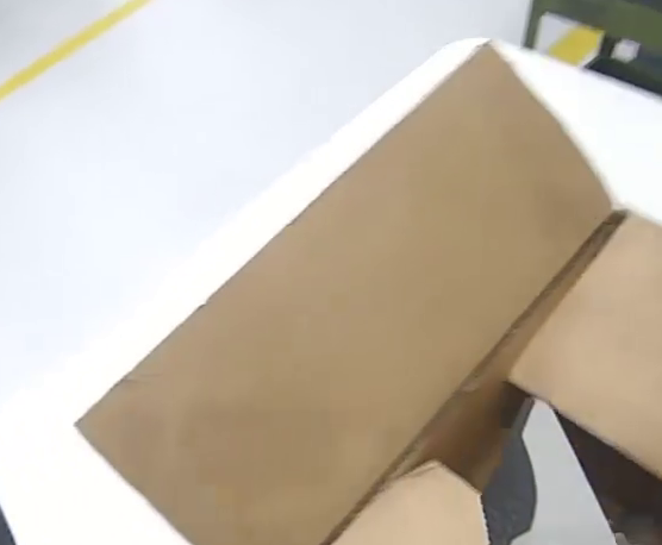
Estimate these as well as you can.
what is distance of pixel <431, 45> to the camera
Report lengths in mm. 2036 mm.
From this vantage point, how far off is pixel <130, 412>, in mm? 233 mm.
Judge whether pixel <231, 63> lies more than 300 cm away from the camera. No.
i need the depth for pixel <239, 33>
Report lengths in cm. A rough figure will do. 225 cm.
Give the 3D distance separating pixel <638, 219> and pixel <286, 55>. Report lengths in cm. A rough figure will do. 190 cm.
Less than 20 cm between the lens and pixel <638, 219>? No.
